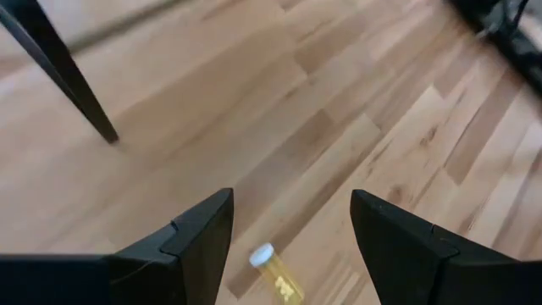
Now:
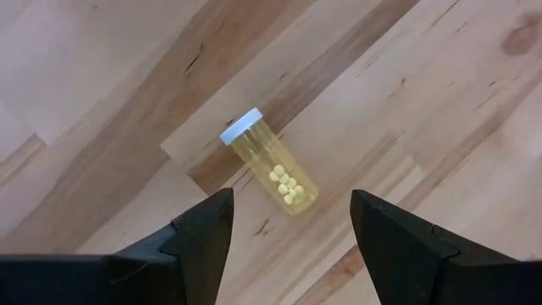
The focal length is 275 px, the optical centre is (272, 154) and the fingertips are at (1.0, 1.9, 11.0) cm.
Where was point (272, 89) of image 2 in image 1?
[275, 228]
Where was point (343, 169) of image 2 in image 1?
[314, 274]
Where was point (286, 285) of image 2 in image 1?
out of view
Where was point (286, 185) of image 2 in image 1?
[284, 289]
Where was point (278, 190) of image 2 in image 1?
[280, 292]
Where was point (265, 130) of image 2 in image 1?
[274, 254]
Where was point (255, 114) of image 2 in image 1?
[270, 250]
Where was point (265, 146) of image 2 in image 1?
[274, 264]
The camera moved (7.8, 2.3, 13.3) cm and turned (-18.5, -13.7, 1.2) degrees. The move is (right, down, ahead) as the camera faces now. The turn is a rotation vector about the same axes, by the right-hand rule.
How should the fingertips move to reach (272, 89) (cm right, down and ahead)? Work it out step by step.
In image 1: (275, 228)
Lens distortion: small
With the camera's turn undone = (275, 228) rotated by (18.5, 13.7, -1.2) degrees = (342, 137)
Parallax in x = 342 - 272 = 70 px
Pixels from centre = 342 - 272 = 70 px
Depth = (focal length * move right - pixels from centre * move ahead) / parallax = (275 * 7.8 - 70 * 13.3) / 70 = (2145 - 931) / 70 = 1214 / 70 = 17.3 cm
Right of the camera = (x - centre x) * depth / focal length = (272 - 272) * 17.3 / 275 = 0.0 cm
Down from the camera = (y - centre y) * depth / focal length = (89 - 154) * 17.3 / 275 = -4.1 cm
From the fingertips = (right, down, depth) - fingertips = (0.0, -4.1, 17.3) - (1.0, 1.9, 11.0) = (-1.0, -6.0, 6.3) cm
If I closed now, would that point be between the fingertips? no
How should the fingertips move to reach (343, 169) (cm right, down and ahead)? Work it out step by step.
In image 1: (314, 274)
Lens distortion: small
With the camera's turn undone = (314, 274) rotated by (18.5, 13.7, -1.2) degrees = (381, 181)
Parallax in x = 381 - 343 = 38 px
Pixels from centre = 381 - 272 = 109 px
Depth = (focal length * move right - pixels from centre * move ahead) / parallax = (275 * 7.8 - 109 * 13.3) / 38 = (2145 - 1449.7) / 38 = 695.3 / 38 = 18.3 cm
Right of the camera = (x - centre x) * depth / focal length = (343 - 272) * 18.3 / 275 = 4.7 cm
Down from the camera = (y - centre y) * depth / focal length = (169 - 154) * 18.3 / 275 = 1.0 cm
From the fingertips = (right, down, depth) - fingertips = (4.7, 1.0, 18.3) - (1.0, 1.9, 11.0) = (3.7, -0.9, 7.3) cm
If I closed now, would that point be between the fingertips? no
